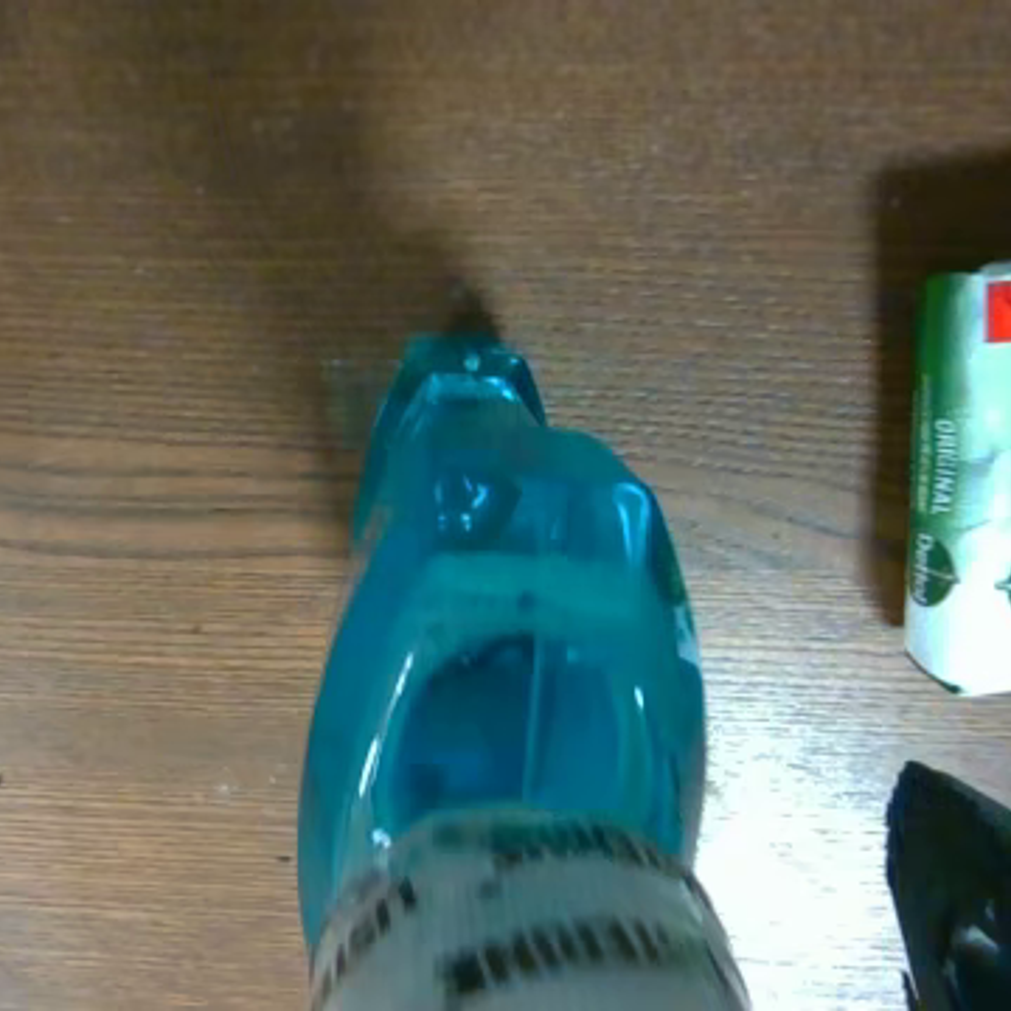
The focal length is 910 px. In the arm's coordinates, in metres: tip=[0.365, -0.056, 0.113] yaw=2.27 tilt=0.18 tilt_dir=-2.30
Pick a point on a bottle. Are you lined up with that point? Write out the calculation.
Bottle: at (504, 782)
Going straight down, the gripper lands at: (395, 525)
Offset right in the image: about 0.011 m
Offset up in the image: about 0.017 m (as if seen from straight overhead; perspective puts the point's pixel below the landing spot)
Image right, in the arm's axes = (cos(yaw), sin(yaw)) = (cos(2.27), sin(2.27)) = (-0.644, 0.765)
Image up, in the arm's axes = (-sin(yaw), cos(yaw)) = (-0.765, -0.644)
Move = offset right * image right + offset up * image up = 0.011 * (-0.644, 0.765) + 0.017 * (-0.765, -0.644) = (-0.020, -0.003) m
Target = tip + move = (0.365, -0.056) + (-0.020, -0.003) = (0.345, -0.059) m
Distance to move = sqrt((-0.020)^2 + (-0.003)^2) = 0.02022 m
Lined up (within 0.02 m)? 0.02022 >= 0.02, so no
